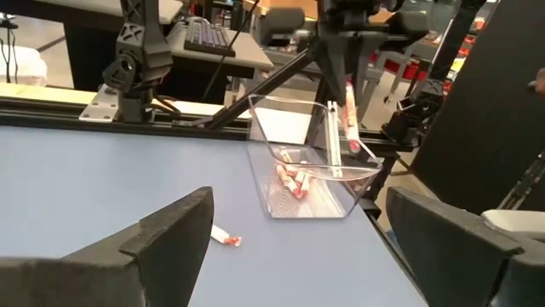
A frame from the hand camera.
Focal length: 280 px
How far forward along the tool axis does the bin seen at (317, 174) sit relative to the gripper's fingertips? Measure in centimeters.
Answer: 20
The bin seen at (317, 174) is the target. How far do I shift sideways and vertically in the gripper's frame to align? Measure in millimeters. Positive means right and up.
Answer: [+38, -73]
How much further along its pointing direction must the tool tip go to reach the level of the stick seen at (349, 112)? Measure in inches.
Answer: 9
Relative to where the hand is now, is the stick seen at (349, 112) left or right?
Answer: right
